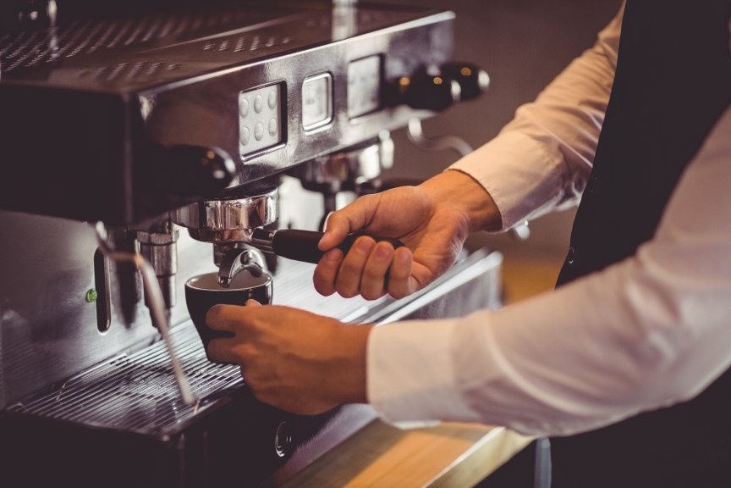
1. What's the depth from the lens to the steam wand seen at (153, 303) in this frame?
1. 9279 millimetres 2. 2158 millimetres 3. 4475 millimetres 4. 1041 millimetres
4. 1041 millimetres
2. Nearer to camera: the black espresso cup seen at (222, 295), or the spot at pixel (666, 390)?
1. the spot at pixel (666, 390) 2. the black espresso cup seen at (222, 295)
1. the spot at pixel (666, 390)
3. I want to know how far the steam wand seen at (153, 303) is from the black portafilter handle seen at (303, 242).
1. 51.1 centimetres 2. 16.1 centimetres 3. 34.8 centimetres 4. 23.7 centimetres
2. 16.1 centimetres
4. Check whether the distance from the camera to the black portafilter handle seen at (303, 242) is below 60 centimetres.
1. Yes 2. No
2. No
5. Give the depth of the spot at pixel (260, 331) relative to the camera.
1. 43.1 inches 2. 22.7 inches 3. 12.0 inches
1. 43.1 inches
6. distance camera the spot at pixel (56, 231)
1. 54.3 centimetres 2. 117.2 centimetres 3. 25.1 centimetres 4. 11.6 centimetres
2. 117.2 centimetres
